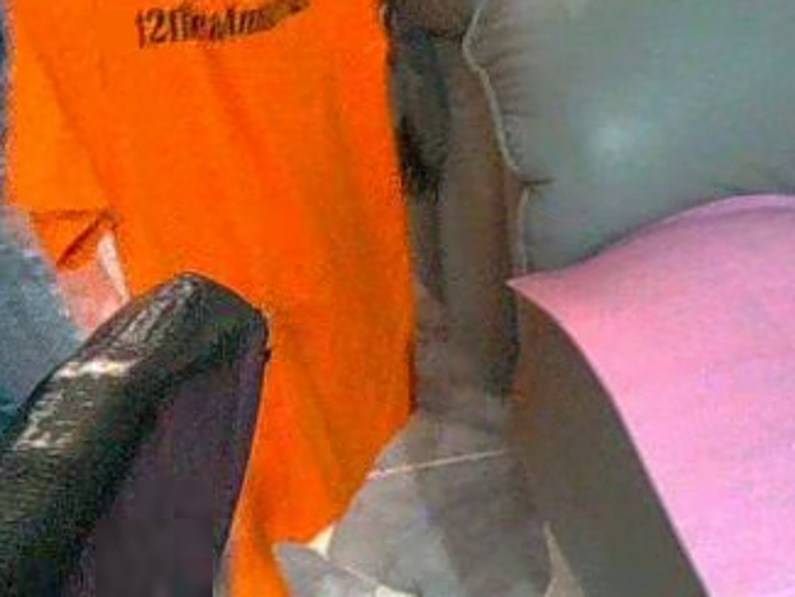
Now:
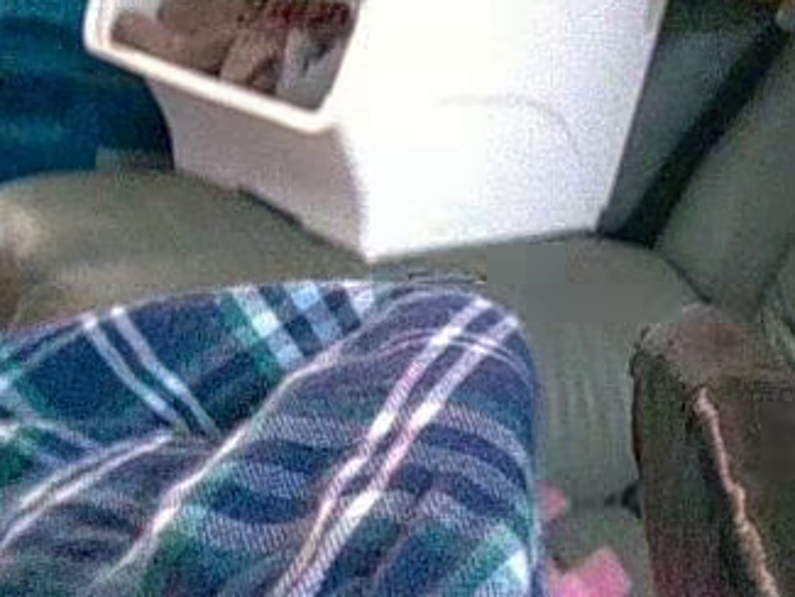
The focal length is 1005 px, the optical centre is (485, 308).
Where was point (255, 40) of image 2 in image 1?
out of view
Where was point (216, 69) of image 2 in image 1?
out of view
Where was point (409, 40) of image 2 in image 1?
out of view
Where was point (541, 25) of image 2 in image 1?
out of view
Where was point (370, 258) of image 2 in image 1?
out of view
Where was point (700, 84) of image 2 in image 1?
out of view
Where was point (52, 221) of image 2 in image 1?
out of view
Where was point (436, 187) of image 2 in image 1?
out of view
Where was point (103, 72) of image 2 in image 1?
out of view
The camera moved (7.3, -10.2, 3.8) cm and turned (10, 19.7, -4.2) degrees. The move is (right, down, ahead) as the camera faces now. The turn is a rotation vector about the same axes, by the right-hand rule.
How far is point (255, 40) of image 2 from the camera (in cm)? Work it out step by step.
Match in image 1: out of view, so can't triangulate
Depth by eye ≈ 82.5 cm
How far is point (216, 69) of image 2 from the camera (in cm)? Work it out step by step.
Match in image 1: out of view, so can't triangulate
Depth by eye ≈ 82.5 cm
